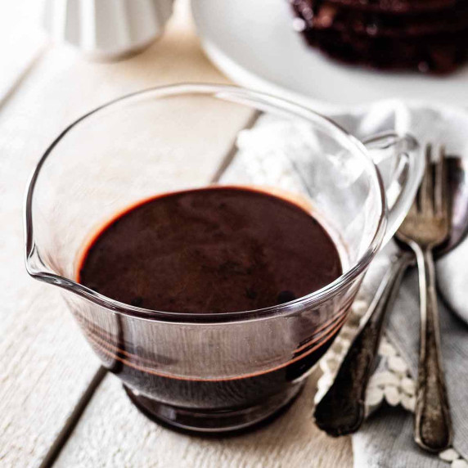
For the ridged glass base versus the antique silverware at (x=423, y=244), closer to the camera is the ridged glass base.
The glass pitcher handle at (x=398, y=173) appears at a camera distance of 45 cm.
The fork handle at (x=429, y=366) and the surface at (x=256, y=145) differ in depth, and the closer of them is the fork handle at (x=429, y=366).
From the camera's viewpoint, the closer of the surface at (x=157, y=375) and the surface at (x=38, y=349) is the surface at (x=157, y=375).
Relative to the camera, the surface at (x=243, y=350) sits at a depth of 39 cm.
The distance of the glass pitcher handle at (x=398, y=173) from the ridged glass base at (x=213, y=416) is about 12 cm.
